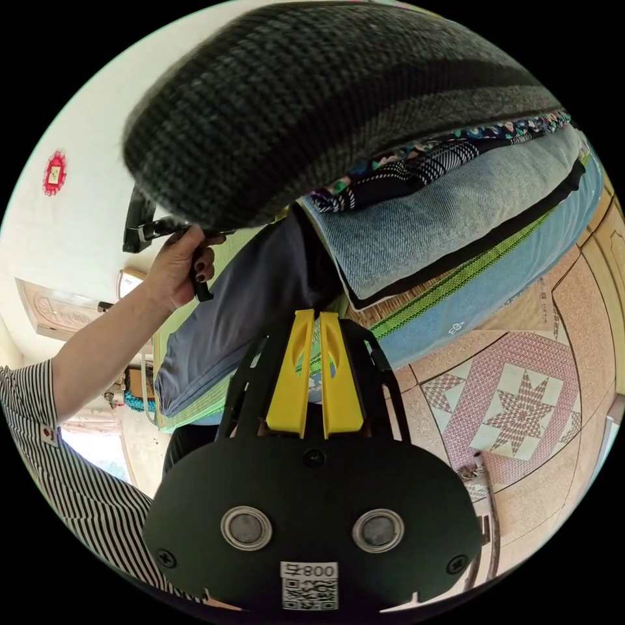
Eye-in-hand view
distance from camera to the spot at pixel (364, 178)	9.5 centimetres
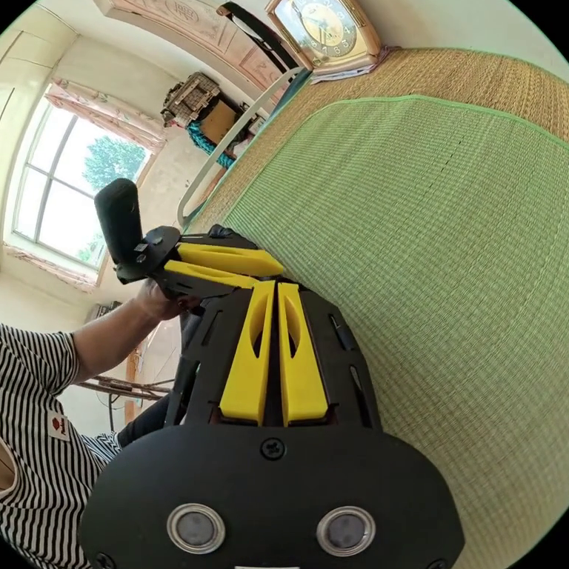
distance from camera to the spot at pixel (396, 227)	21.8 centimetres
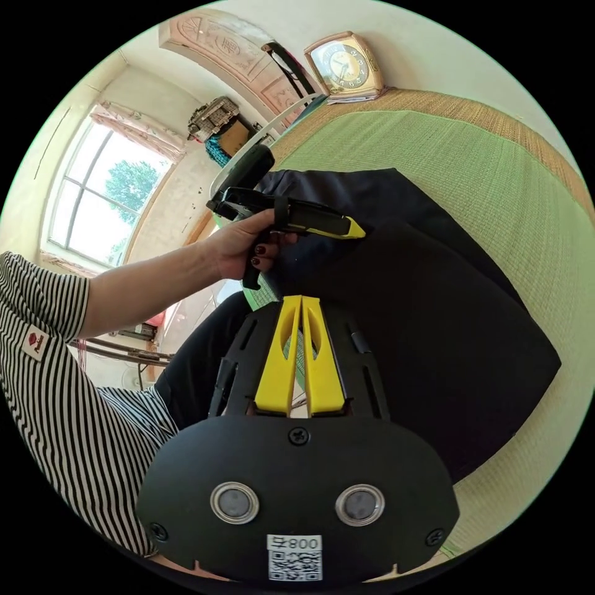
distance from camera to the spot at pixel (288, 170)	36.6 centimetres
